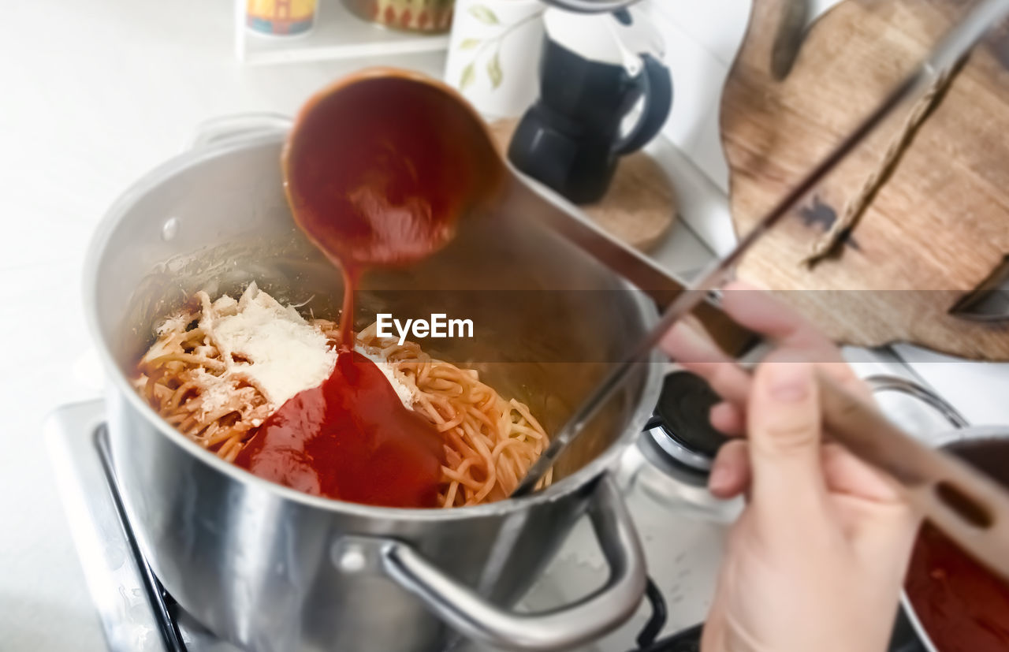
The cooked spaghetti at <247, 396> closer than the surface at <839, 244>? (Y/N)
Y.
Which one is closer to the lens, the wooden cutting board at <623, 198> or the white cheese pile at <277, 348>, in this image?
white cheese pile
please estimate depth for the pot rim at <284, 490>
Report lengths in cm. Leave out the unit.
35.6
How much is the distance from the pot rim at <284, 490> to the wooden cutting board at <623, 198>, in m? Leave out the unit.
0.398
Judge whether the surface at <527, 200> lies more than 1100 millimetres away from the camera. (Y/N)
N.
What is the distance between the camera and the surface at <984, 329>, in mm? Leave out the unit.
579
